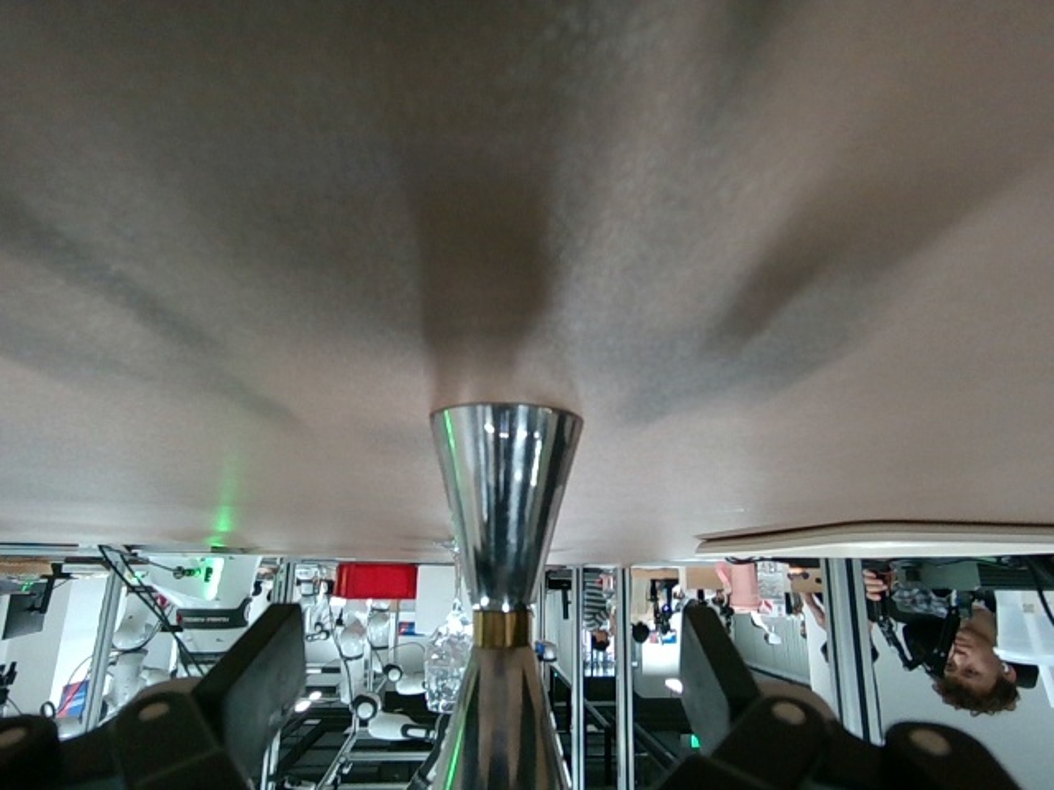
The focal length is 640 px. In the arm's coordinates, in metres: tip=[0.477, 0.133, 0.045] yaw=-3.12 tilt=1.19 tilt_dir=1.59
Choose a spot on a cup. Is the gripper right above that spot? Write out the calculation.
Cup: pixel (504, 478)
Going straight down, the gripper lands at: (494, 432)
Gap right in the picture ≈ 0.004 m
Gap up in the picture ≈ 0.022 m (measured in the arm's xy plane; from this camera angle, the point appears below the landing spot)
Picture right, in the arm's axes = (cos(yaw), sin(yaw)) = (cos(-3.12), sin(-3.12)) = (-1.000, -0.022)
Picture up, in the arm's axes = (-sin(yaw), cos(yaw)) = (0.022, -1.000)
Move = gap right * picture right + gap up * picture up = 0.004 * (-1.000, -0.022) + 0.022 * (0.022, -1.000) = (-0.004, -0.022) m
Goal = tip + move = (0.477, 0.133) + (-0.004, -0.022) = (0.473, 0.111) m
Length of the move = sqrt((-0.004)^2 + (-0.022)^2) = 0.022 m
Lined up (within 0.02 m)? 0.022 >= 0.02, so no
